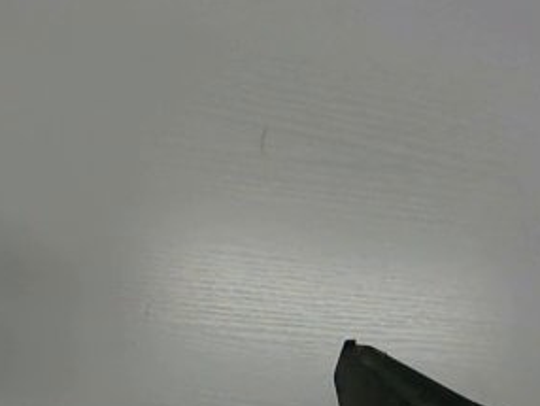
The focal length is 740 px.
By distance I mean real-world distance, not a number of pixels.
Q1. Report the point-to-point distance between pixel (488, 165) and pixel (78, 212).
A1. 23.8 cm

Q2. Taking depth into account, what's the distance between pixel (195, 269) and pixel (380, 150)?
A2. 12.6 cm

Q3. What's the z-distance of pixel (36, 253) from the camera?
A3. 38.0 cm

